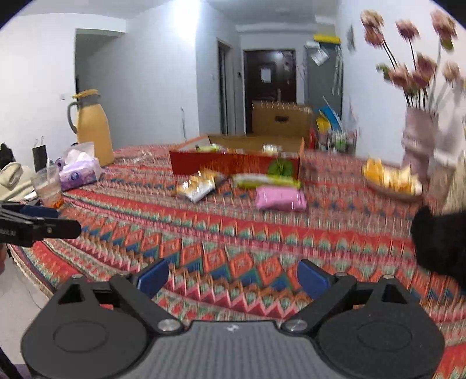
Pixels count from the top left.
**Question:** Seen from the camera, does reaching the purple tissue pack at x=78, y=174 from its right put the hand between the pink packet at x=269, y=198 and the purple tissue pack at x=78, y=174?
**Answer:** yes

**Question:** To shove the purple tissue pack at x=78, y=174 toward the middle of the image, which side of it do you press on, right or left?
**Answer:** left

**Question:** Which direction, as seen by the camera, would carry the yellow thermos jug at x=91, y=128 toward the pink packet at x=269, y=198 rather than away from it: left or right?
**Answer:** right

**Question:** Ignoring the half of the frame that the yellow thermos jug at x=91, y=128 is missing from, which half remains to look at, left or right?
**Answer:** left

